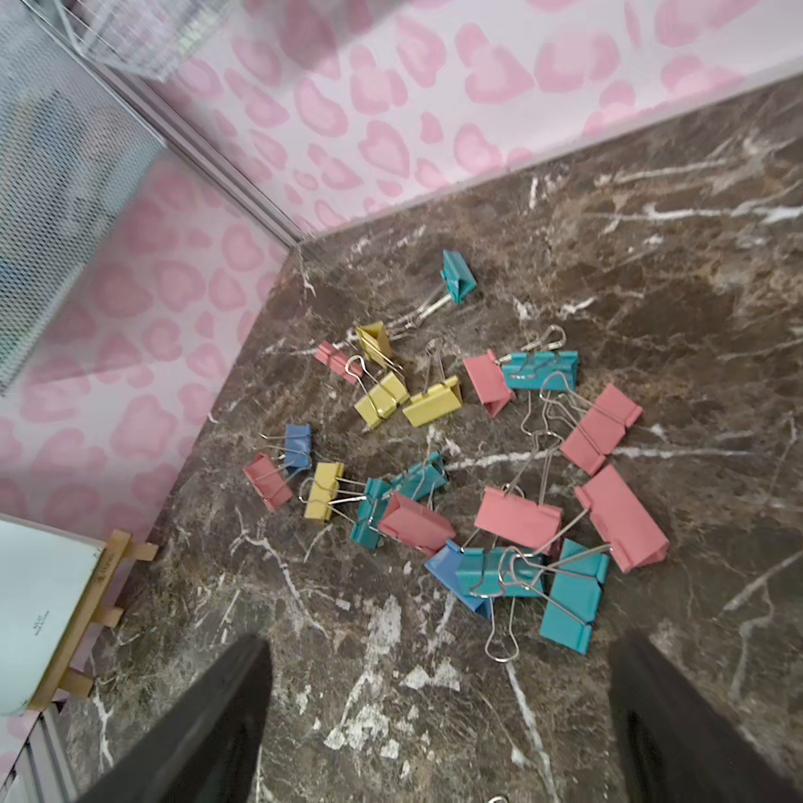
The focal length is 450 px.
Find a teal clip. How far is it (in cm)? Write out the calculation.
Location: (528, 369)
Endpoints: (502, 369), (577, 371)
Size in the image = √((577 − 502)² + (371 − 369)²) = 75 px
Physical size ≈ 5.1 cm
Depth = focal length × physical size ÷ size in the image = 450 × 5.1 ÷ 75 = 30.6 cm
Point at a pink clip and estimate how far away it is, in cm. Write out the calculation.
Location: (626, 525)
Endpoints: (599, 534), (644, 507)
Size in the image = √((644 − 599)² + (534 − 507)²) = 52 px
Physical size ≈ 2.8 cm
Depth = focal length × physical size ÷ size in the image = 450 × 2.8 ÷ 52 = 24.2 cm
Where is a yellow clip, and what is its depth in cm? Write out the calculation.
Location: (439, 399)
Endpoints: (406, 416), (460, 390)
Size in the image = √((460 − 406)² + (416 − 390)²) = 60 px
Physical size ≈ 5.3 cm
Depth = focal length × physical size ÷ size in the image = 450 × 5.3 ÷ 60 = 39.8 cm
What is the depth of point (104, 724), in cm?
49.6
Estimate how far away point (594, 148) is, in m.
0.42
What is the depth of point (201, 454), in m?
0.64
